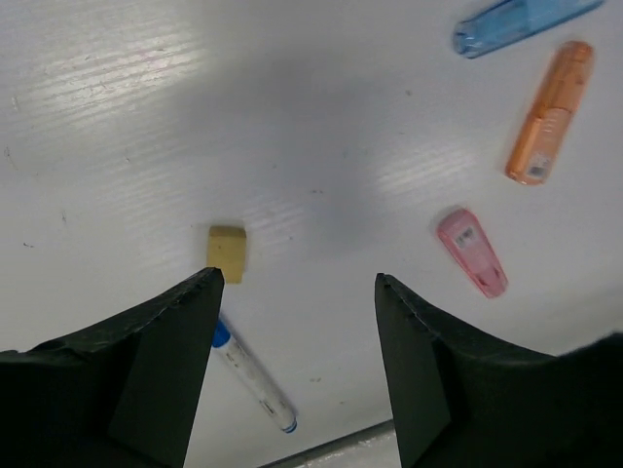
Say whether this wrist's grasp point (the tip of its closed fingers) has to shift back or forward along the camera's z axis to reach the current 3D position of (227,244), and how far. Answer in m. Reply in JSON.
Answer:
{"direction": "forward", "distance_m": 0.076}

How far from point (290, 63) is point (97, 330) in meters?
0.162

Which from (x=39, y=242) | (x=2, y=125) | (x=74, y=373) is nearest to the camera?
(x=74, y=373)

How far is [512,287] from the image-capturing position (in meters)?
0.304

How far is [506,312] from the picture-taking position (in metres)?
0.316

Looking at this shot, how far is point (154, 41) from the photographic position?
0.181 metres

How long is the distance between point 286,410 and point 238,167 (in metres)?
0.198

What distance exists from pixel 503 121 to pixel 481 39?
0.185 ft

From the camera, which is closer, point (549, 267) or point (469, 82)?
point (469, 82)

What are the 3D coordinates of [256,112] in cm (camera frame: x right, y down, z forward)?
(-3.0, -6.7, 20.5)

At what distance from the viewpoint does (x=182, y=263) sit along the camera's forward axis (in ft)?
0.774

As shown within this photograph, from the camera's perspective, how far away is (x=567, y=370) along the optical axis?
0.042 meters

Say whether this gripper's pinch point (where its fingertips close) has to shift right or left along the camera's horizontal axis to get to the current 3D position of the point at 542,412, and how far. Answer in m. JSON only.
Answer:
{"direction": "right", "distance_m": 0.036}

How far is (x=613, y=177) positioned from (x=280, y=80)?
0.824 ft

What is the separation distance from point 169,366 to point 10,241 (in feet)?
0.564

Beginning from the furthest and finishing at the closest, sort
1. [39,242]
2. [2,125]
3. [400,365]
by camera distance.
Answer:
[39,242]
[2,125]
[400,365]

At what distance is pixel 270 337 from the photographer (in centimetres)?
27.6

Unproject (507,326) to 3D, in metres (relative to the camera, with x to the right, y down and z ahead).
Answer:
(0.167, 0.076, 0.324)

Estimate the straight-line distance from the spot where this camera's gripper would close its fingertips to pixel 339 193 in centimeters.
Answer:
10.0

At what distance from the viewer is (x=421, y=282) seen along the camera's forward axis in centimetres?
28.2

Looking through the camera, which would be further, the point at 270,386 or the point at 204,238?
the point at 270,386

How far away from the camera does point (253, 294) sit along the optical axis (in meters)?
0.256

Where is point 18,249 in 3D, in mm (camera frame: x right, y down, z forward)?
(-164, 6, 211)

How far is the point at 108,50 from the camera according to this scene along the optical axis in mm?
179

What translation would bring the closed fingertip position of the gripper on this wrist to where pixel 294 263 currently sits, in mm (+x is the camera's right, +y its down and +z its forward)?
(-5, 1, 103)

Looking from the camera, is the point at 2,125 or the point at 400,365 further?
the point at 2,125

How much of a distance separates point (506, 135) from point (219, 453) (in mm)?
331
